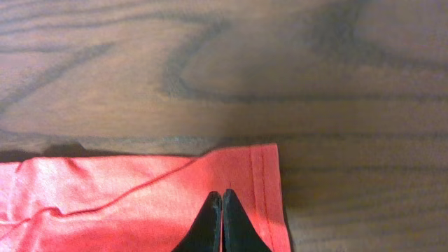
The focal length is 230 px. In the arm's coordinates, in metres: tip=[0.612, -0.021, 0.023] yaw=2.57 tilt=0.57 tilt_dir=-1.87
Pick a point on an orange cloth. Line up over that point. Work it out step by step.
Orange cloth: at (108, 203)
Going straight down, the gripper lands at: (230, 195)
Gap right in the image ~ -0.071 m
Gap up in the image ~ -0.006 m
Image right, in the arm's axes = (cos(yaw), sin(yaw)) = (cos(2.57), sin(2.57)) = (-0.841, 0.541)
Image up, in the arm's axes = (-sin(yaw), cos(yaw)) = (-0.541, -0.841)
Move = gap right * image right + gap up * image up = -0.071 * (-0.841, 0.541) + (-0.006) * (-0.541, -0.841) = (0.063, -0.033) m
Goal = tip + move = (0.612, -0.021) + (0.063, -0.033) = (0.675, -0.054) m
Distance to move = sqrt(0.063**2 + (-0.033)**2) = 0.071 m
Lined up to begin with (within 0.02 m)? 0.071 >= 0.02, so no
